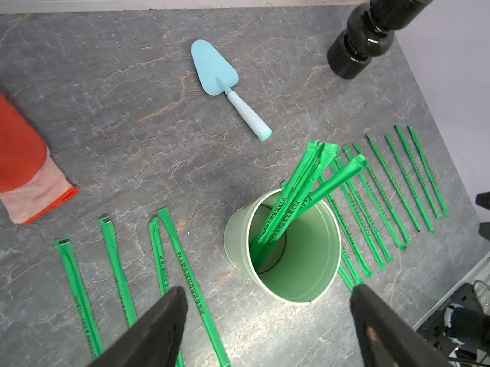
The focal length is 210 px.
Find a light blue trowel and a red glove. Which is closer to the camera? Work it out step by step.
Light blue trowel: pixel (216, 73), depth ≈ 37.6 cm
Red glove: pixel (27, 191), depth ≈ 26.3 cm
Depths: 26.3 < 37.6
Closer to the camera: red glove
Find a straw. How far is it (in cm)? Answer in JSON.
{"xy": [410, 127], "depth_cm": 53.0}
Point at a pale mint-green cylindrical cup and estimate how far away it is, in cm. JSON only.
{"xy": [316, 236], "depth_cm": 26.4}
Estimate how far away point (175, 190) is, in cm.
32.4
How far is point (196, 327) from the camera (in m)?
0.295
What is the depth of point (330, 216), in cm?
22.6
